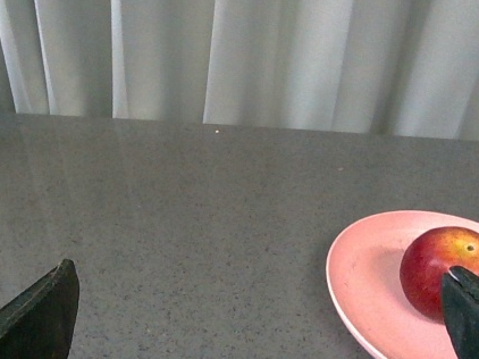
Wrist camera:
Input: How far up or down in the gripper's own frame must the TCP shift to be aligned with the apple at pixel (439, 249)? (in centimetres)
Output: down 15.9
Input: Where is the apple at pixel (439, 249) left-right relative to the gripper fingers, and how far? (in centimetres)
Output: right 17.5
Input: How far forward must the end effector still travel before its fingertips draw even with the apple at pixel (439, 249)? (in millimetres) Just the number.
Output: 213
